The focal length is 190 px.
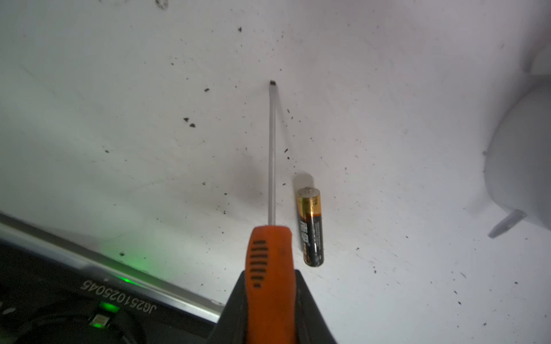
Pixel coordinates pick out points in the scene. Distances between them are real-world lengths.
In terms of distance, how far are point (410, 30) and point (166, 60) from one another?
136 millimetres

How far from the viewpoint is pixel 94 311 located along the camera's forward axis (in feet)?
0.37

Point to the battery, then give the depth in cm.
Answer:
(310, 226), 12.3 cm

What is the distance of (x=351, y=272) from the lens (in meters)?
0.15

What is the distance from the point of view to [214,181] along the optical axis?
0.12 m

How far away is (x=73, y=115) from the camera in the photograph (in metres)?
0.10

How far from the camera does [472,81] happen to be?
0.12 meters

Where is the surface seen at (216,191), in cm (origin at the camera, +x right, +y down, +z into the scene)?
(-3.4, 1.3, 11.9)

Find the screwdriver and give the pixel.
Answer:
(271, 244)

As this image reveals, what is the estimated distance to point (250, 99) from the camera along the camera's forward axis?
0.11m

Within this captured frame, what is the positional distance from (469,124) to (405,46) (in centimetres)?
7.1

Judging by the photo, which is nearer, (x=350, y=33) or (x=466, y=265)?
(x=350, y=33)

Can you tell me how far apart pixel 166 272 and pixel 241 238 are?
54mm

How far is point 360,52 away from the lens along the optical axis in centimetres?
11.0

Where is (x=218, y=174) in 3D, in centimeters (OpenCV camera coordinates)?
(-3.2, 0.3, 11.6)

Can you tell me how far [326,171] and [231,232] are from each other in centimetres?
7.3

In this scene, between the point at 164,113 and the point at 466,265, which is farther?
the point at 466,265

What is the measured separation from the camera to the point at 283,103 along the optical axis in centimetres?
11.1

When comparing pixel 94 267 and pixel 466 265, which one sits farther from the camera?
pixel 466 265
